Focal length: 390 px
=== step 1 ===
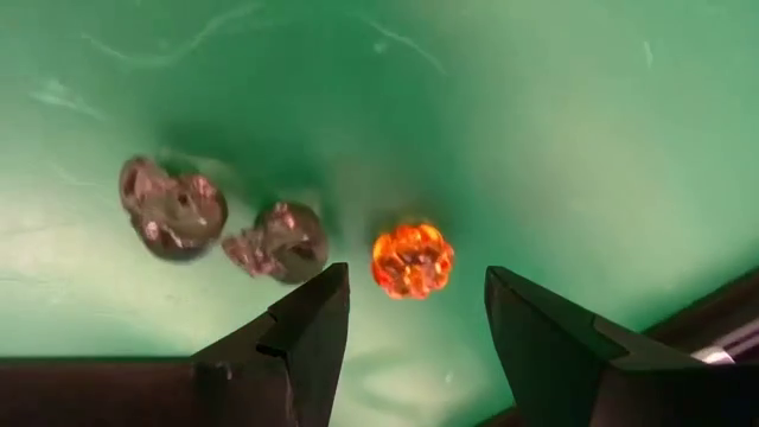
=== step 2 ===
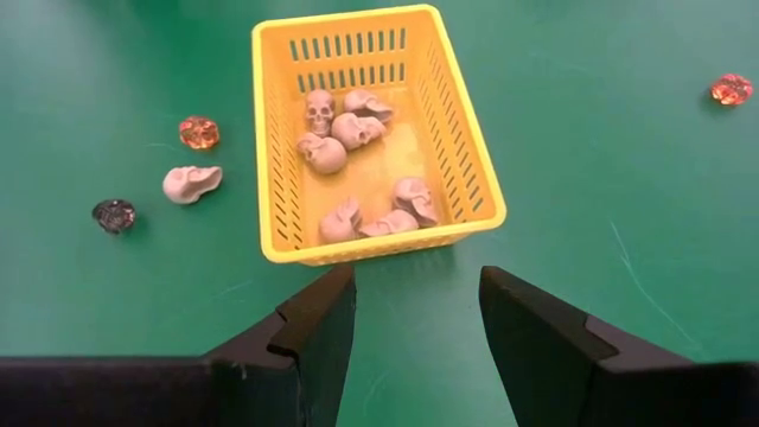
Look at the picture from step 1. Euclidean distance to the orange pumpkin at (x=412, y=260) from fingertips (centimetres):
1
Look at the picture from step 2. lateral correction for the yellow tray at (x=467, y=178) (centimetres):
right by 3
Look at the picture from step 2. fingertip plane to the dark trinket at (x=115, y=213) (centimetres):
12
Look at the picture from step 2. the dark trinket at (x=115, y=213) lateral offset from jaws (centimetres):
left by 17
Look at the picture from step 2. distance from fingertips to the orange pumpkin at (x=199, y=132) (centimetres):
21
